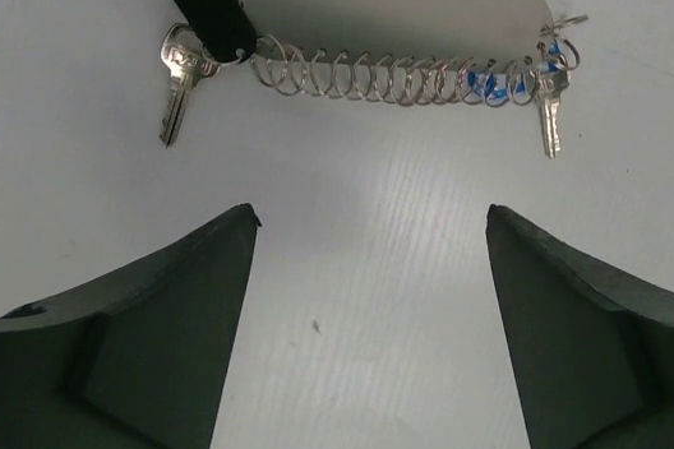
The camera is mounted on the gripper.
The photo shows the bare key at pixel <549, 106>, relative to the black-tagged key at pixel <202, 32>, on the right.
The vertical direction in the picture that takes the black-tagged key at pixel <202, 32> to the bare key at pixel <549, 106> is down.
